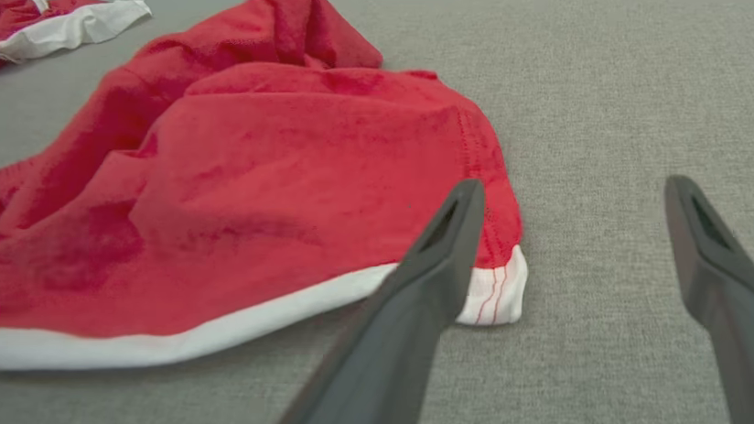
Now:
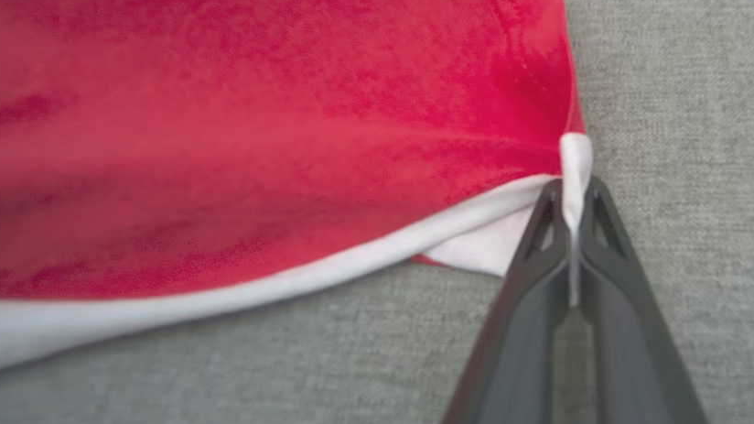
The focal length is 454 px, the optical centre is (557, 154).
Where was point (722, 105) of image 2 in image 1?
[638, 184]
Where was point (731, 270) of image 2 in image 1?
[639, 262]
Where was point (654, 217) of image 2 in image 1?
[601, 238]
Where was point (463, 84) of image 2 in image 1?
[500, 175]
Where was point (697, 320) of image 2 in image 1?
[622, 284]
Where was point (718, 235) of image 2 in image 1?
[633, 246]
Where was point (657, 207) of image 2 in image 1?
[603, 234]
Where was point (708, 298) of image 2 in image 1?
[628, 274]
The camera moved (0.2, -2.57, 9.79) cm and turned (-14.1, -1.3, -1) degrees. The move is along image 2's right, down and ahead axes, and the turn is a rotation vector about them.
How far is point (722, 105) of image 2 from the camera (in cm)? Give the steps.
Same point in image 1: (638, 184)
Lens distortion: small
With the camera's turn undone = (638, 184) rotated by (14.1, 1.3, 1) degrees = (650, 73)
Disparity in x = 650 - 722 = -72 px
Pixels from centre = 650 - 557 = 93 px
Depth = (focal length × move right - pixels from centre × move ahead) / disparity = (454 × 0.2 - 93 × 9.79) / (-72) = (90.8 - 910.47) / (-72) = -819.67 / (-72) = 11.4 cm
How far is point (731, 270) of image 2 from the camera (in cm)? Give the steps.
Same point in image 1: (639, 262)
Lens distortion: small
With the camera's turn undone = (639, 262) rotated by (14.1, 1.3, 1) degrees = (646, 150)
Disparity in y = 150 - 270 = -120 px
Pixels from centre = 150 - 154 = -4 px
Depth = (focal length × move down - pixels from centre × move ahead) / disparity = (454 × (-2.57) - (-4) × 9.79) / (-120) = (-1166.78 - (-39.16)) / (-120) = -1127.62 / (-120) = 9.4 cm
